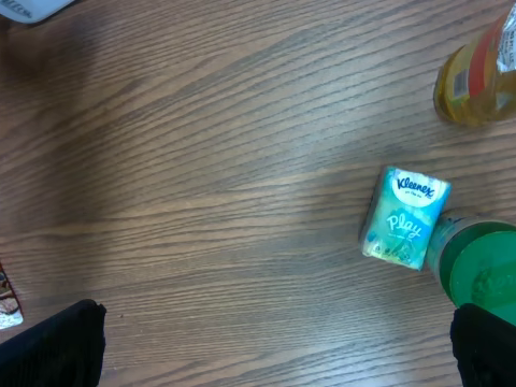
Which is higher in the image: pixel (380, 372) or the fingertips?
The fingertips.
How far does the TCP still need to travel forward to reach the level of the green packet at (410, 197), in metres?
0.172 metres.
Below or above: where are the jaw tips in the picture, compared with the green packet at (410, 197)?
Below.
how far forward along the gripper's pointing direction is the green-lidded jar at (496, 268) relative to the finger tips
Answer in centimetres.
10.4 centimetres.
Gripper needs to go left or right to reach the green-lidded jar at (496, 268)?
Right.
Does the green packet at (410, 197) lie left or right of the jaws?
Right.
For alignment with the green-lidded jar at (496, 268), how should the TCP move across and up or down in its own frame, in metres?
Right by 0.129 metres and down by 0.060 metres.
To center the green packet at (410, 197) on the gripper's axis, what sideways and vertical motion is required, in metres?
Right by 0.095 metres and down by 0.044 metres.
